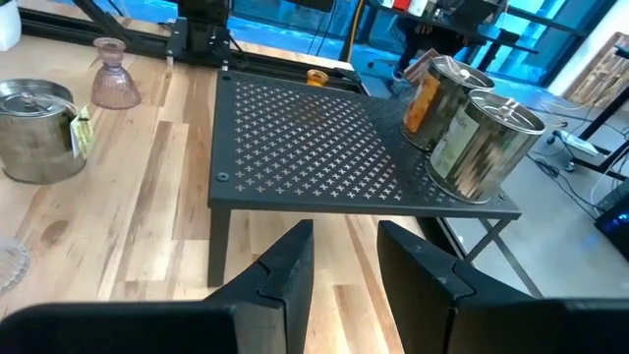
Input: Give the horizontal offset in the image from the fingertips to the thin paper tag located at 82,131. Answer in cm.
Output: left: 28.0
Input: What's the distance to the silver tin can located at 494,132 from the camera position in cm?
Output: 28.1
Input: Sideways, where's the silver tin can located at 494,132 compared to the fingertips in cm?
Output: right: 14.4
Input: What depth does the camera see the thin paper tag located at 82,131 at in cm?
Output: 35.5
